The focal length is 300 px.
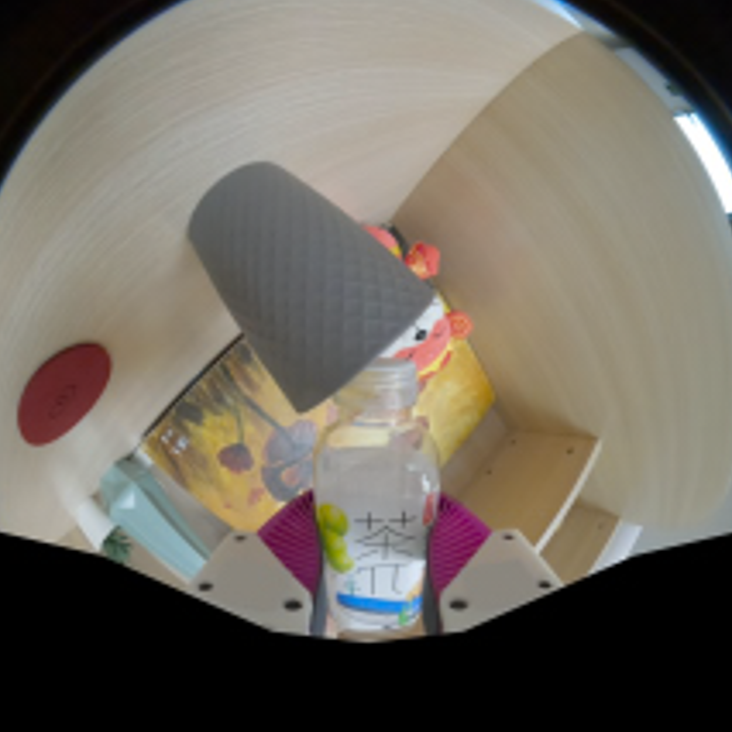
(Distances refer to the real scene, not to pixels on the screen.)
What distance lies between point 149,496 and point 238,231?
37.5cm

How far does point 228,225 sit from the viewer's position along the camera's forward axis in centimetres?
10.5

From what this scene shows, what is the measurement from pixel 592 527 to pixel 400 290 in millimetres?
793

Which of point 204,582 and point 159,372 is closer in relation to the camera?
point 204,582

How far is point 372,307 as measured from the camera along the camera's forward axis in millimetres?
102

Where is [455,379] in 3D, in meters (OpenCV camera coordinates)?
(0.160, 0.024, 0.524)

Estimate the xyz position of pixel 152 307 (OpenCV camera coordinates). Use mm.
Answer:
(-129, -36, 146)

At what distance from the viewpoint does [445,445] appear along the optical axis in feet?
1.727

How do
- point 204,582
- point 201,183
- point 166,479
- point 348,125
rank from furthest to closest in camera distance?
point 166,479, point 348,125, point 201,183, point 204,582

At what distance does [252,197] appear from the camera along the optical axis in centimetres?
10.4

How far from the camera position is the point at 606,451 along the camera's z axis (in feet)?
1.267

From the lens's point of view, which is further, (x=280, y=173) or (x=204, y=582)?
(x=280, y=173)

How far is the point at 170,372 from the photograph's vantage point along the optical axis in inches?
10.22

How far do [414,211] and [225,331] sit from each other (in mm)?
310

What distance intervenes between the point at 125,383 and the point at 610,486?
2.521 ft

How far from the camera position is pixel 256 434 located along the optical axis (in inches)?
14.89

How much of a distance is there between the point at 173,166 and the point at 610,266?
1.177 ft

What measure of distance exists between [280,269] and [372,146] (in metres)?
0.148

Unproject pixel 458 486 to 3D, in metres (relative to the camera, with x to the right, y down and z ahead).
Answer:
(0.195, 0.252, 0.577)

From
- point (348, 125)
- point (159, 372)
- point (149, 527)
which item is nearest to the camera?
point (348, 125)

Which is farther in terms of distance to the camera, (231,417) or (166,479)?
(166,479)

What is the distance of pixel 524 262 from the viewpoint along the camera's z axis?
31.9 cm

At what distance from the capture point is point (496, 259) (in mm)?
350
